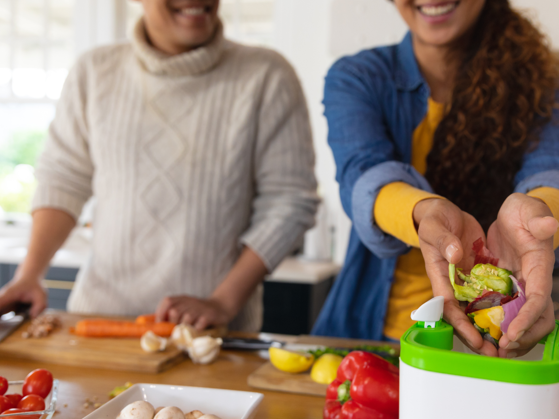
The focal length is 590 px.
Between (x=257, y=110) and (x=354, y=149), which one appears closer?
(x=354, y=149)

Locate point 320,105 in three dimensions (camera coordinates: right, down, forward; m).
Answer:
(0.21, -0.54, 3.05)

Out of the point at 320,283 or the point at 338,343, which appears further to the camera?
the point at 320,283

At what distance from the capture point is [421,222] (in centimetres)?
67

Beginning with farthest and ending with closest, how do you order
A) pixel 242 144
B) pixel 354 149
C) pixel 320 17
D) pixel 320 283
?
pixel 320 17 > pixel 320 283 > pixel 242 144 > pixel 354 149

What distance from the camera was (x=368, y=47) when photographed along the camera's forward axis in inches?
91.4

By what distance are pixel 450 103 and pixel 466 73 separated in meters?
0.06

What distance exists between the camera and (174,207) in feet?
4.86

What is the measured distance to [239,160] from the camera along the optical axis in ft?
4.86

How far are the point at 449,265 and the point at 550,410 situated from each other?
176 millimetres

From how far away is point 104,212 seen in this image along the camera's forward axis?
1555 millimetres

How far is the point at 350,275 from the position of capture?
48.2 inches

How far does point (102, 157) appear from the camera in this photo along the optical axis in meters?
1.54

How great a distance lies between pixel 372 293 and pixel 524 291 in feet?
2.21

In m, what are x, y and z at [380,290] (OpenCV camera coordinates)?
(0.21, 0.17, 1.19)

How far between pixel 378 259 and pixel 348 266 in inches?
2.5

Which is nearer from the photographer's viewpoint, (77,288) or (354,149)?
(354,149)

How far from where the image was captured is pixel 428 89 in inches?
45.4

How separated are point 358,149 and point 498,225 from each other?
46 cm

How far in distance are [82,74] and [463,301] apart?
4.36ft

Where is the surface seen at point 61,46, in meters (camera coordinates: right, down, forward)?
(-1.23, -0.92, 3.45)

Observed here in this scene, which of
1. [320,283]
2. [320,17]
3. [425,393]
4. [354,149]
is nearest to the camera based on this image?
[425,393]

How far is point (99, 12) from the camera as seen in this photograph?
11.0 feet
